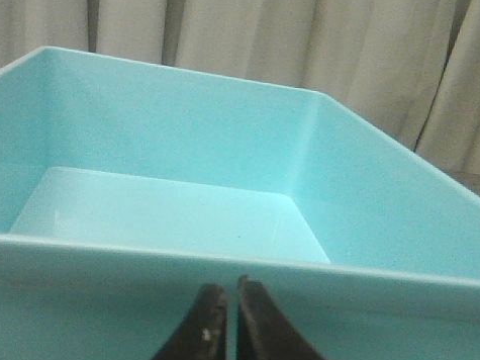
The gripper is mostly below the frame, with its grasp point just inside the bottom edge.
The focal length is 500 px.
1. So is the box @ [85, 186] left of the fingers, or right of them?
left
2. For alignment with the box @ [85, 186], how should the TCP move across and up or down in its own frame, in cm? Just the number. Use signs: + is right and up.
[-11.1, -5.6]
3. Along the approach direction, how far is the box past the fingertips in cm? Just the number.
27.9
